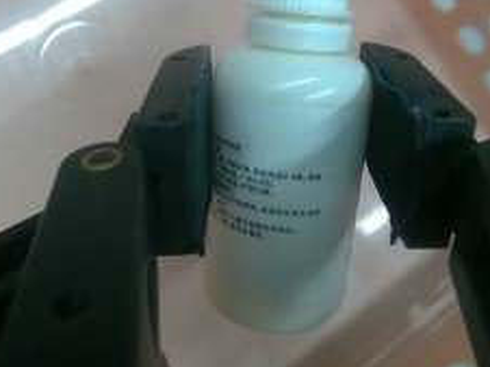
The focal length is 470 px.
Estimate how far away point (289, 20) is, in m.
0.09
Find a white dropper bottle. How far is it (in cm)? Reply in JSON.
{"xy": [289, 181], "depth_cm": 9.7}
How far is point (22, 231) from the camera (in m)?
0.07
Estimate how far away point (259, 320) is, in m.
0.11
